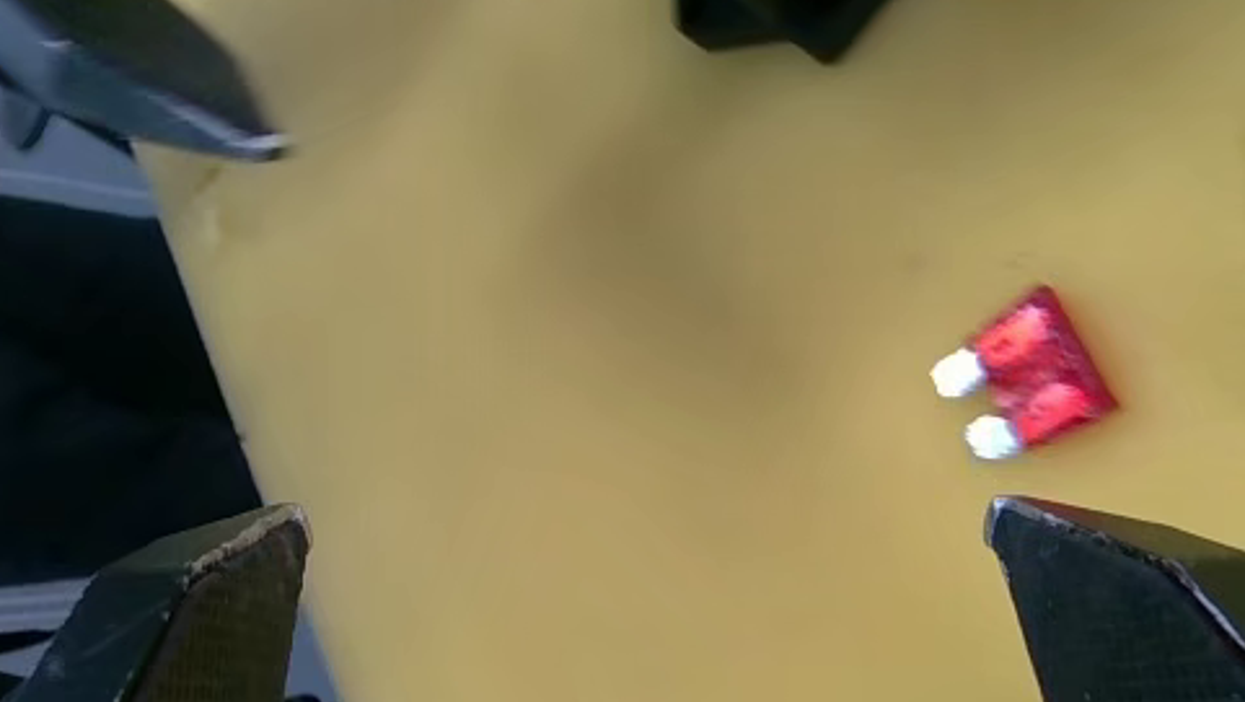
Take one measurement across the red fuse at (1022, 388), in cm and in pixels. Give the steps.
True size ≈ 1.7 cm
Edges: (988, 327), (1051, 438)
Size in pixels = √((1051 − 988)² + (438 − 327)²) = 128 px
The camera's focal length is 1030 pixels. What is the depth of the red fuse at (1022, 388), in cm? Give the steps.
Depth = focal length × true size / size in pixels = 1030 × 1.7 / 128 = 13.7 cm
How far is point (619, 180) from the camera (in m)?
0.19
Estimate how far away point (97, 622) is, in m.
0.07
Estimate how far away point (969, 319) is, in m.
0.14
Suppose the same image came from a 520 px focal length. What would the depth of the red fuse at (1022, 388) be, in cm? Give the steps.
Depth = focal length × true size / size in pixels = 520 × 1.7 / 128 = 6.9 cm
